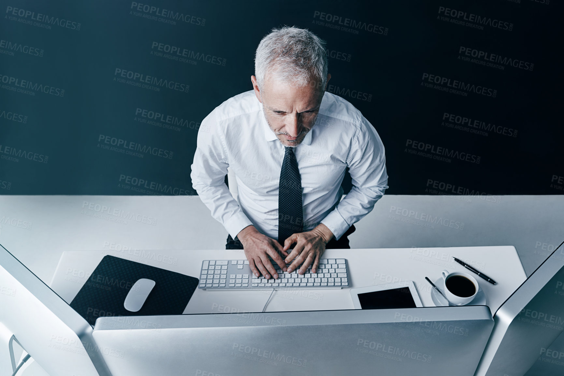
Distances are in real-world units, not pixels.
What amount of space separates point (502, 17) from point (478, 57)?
0.67ft

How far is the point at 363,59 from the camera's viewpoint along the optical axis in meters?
2.11

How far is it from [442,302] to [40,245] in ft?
7.59

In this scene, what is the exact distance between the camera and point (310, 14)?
77.6 inches

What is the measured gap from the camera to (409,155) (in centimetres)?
250

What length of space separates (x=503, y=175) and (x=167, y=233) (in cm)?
220

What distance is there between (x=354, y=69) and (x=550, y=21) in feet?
3.27

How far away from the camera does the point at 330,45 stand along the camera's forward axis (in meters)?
2.05

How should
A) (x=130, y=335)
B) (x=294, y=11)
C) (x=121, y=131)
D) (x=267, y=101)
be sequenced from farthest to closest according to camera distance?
(x=121, y=131)
(x=294, y=11)
(x=267, y=101)
(x=130, y=335)

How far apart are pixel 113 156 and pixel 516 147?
2.49m

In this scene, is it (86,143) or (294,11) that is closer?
(294,11)

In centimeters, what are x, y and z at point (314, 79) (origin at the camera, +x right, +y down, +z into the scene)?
(10, -32, 120)

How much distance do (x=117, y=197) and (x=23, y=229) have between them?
0.59 m

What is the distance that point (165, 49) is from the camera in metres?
2.07

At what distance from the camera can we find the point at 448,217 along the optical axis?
8.63ft

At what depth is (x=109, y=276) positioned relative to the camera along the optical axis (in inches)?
49.9

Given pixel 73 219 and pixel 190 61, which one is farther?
pixel 73 219

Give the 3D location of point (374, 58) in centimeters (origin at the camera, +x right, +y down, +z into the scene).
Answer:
(48, -67, 210)

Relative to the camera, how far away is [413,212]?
266 cm

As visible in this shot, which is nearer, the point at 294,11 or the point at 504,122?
the point at 294,11

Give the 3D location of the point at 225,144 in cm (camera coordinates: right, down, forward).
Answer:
(-20, -16, 148)

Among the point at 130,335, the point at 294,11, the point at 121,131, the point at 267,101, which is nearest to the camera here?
the point at 130,335

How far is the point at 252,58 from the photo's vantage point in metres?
2.10
